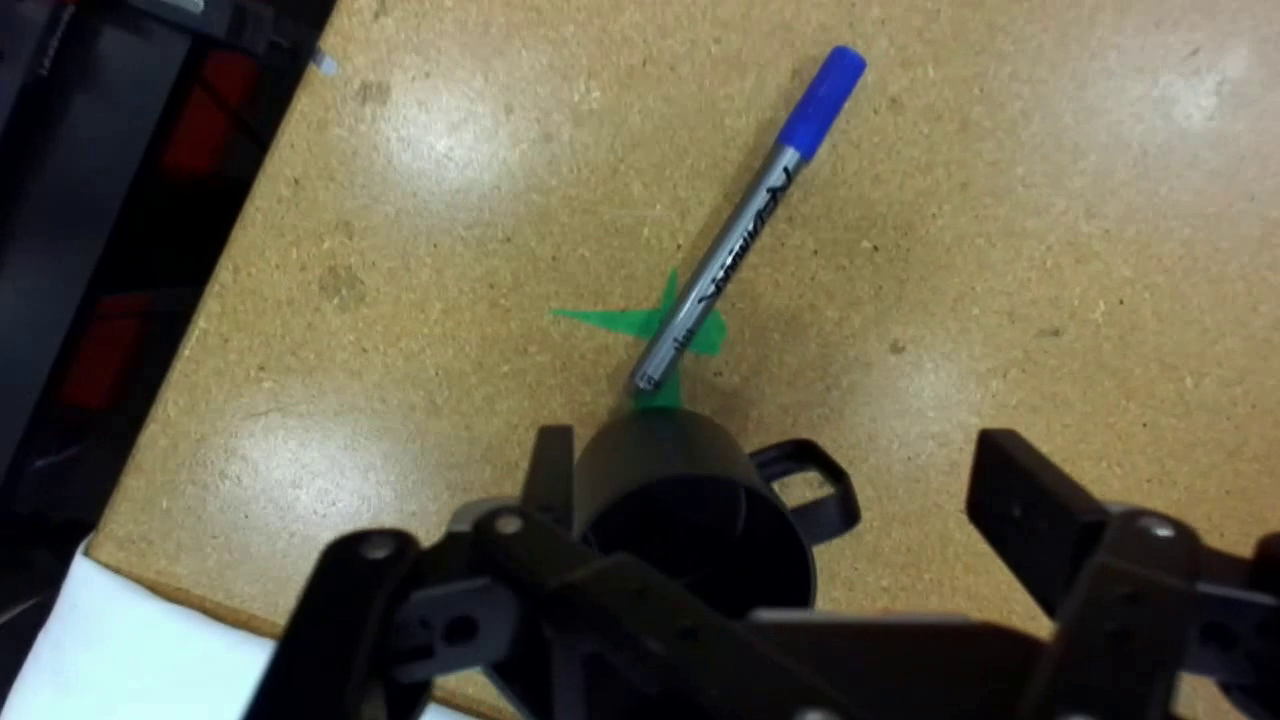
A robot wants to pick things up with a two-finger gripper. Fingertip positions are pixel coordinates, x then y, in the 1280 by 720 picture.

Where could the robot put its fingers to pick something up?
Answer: [[703, 204], [773, 248]]

